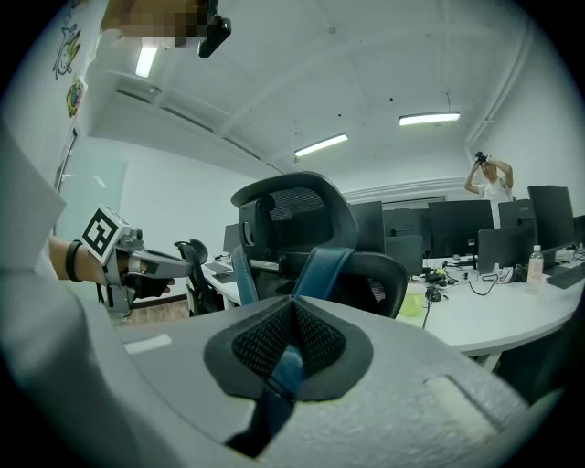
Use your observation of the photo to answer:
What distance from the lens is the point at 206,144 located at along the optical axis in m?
2.389

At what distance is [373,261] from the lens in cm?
19.8

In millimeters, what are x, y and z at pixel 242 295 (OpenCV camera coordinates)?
(-126, 165, 316)

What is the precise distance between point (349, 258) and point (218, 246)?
2.779m

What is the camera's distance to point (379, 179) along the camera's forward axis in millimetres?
2947

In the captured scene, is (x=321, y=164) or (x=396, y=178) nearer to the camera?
(x=396, y=178)

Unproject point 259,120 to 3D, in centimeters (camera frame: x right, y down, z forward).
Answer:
(-69.2, -224.3, 233.9)

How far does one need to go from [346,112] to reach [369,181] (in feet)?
5.633

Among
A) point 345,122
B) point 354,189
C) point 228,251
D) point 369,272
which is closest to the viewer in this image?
point 369,272

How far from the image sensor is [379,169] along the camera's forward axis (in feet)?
9.609

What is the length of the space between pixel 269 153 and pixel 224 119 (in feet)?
4.728

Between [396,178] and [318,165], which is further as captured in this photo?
[318,165]

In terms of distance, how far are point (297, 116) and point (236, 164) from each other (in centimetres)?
173.0

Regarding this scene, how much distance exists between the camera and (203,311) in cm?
80.3

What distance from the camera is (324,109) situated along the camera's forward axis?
2048 mm

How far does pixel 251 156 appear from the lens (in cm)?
320.6

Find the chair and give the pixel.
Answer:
[297, 218]

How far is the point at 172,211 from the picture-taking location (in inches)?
74.06
